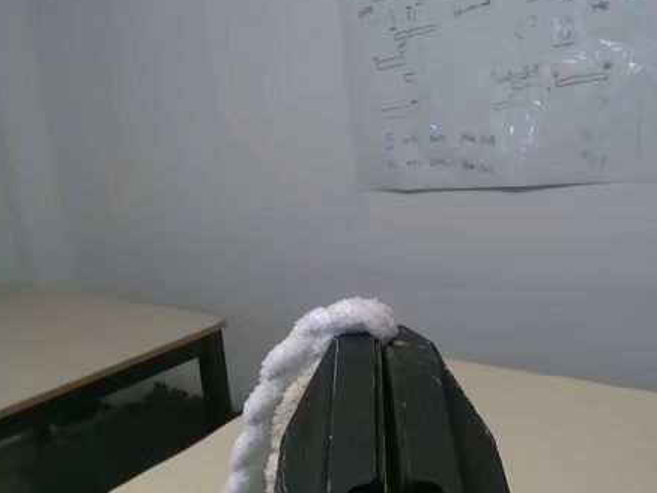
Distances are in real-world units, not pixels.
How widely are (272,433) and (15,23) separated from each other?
2425 millimetres

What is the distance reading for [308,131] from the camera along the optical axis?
1.517m

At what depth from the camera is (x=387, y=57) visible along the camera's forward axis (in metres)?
1.342

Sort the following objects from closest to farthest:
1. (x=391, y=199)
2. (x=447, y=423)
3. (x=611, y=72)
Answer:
(x=447, y=423) → (x=611, y=72) → (x=391, y=199)

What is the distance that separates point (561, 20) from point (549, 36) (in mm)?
34

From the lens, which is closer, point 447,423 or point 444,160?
point 447,423

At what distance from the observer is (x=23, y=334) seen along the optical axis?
4.693 feet

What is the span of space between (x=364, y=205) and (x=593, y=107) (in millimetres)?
553

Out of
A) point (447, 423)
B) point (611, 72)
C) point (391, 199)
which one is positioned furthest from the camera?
point (391, 199)

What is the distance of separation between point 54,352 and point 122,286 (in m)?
0.924

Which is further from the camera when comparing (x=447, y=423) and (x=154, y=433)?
(x=154, y=433)

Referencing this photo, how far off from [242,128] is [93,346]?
2.318 feet

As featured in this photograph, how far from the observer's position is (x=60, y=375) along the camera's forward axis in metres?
1.126

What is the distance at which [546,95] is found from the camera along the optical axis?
3.845ft

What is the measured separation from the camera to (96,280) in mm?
2258

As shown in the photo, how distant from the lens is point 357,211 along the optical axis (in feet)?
4.894

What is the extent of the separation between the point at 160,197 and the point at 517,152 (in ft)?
3.806

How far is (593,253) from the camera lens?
118.8cm

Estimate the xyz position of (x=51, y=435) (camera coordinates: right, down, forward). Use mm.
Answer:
(-1055, 720, 2198)

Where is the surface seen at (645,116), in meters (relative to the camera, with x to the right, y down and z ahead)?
(0.567, -0.231, 1.084)

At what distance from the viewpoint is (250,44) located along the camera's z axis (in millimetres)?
1558

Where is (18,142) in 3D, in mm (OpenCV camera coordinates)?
(-1174, -395, 2239)

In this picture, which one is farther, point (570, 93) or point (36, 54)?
point (36, 54)
